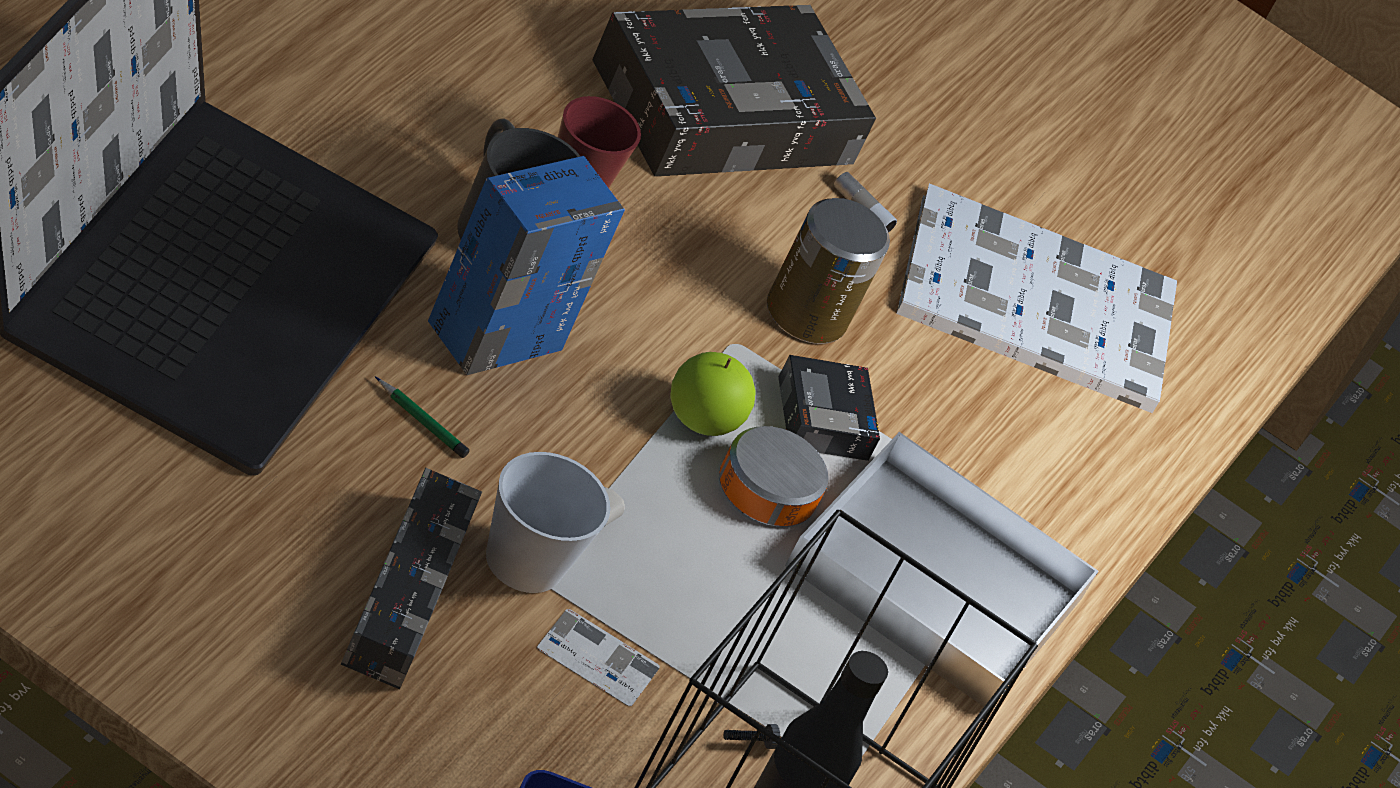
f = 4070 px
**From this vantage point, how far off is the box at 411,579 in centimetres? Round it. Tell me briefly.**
That's 308 centimetres.

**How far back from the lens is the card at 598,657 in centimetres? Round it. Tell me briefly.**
314 centimetres.

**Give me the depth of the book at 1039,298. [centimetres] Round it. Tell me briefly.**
It's roughly 358 centimetres from the lens.

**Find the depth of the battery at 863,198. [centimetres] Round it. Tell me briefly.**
360 centimetres, roughly.

